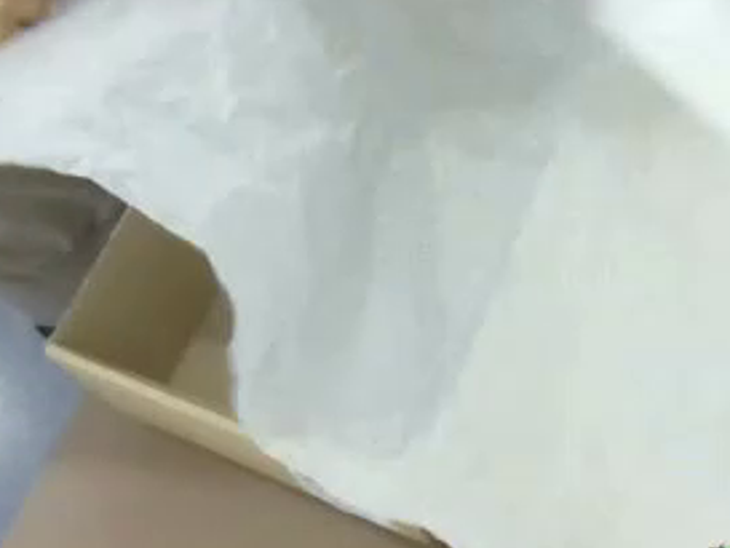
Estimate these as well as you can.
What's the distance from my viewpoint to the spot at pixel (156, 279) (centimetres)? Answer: 56.1 cm
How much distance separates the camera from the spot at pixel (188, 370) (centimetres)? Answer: 59.7 cm
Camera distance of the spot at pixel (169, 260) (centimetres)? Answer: 56.7 cm
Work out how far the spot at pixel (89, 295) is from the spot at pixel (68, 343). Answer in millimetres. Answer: 29 mm
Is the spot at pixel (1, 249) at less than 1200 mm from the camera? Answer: Yes
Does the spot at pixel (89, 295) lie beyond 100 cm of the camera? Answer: No
